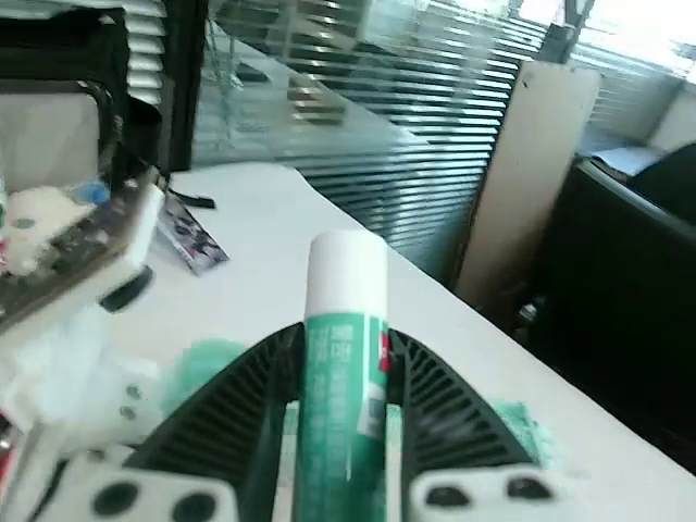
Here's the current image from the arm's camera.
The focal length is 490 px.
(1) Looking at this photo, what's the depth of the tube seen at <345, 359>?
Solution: 12.3 centimetres
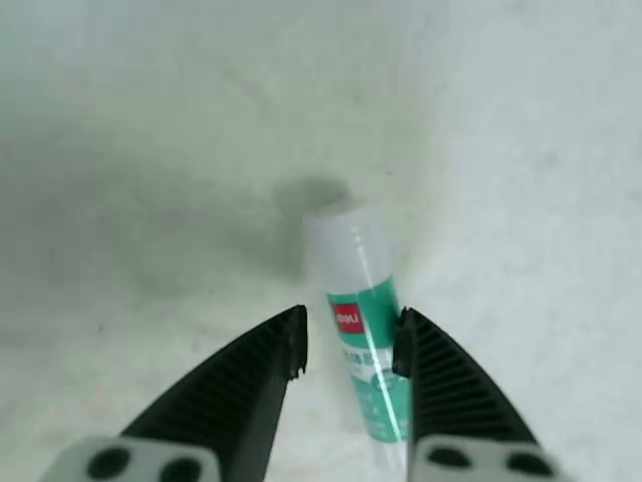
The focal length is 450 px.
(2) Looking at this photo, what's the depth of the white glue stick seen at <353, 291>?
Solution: 13.0 centimetres
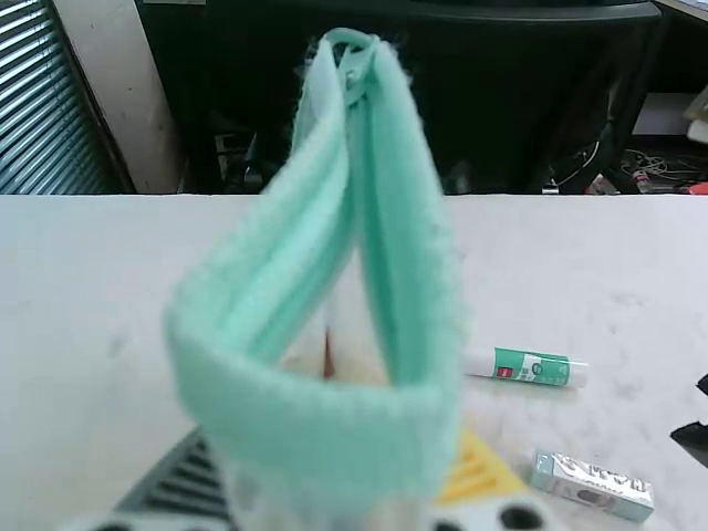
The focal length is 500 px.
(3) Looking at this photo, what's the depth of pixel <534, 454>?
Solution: 29.5 centimetres
